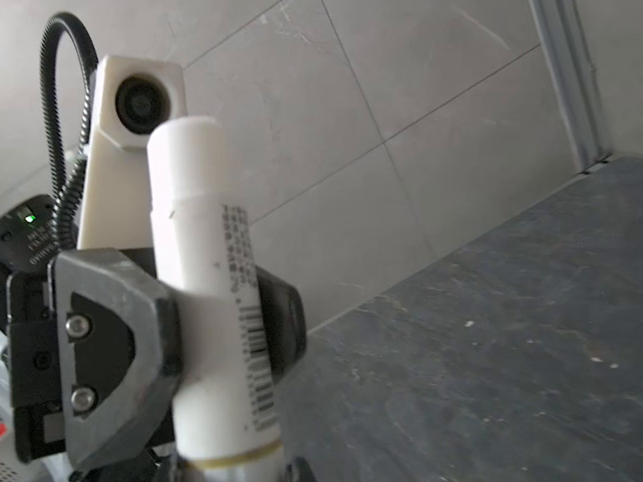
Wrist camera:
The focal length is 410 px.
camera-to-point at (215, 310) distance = 8.9 cm
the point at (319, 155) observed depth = 69.1 cm
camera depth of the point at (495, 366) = 48.0 cm
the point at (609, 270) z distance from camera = 52.6 cm
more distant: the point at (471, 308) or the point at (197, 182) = The point at (471, 308)
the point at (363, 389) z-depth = 53.2 cm
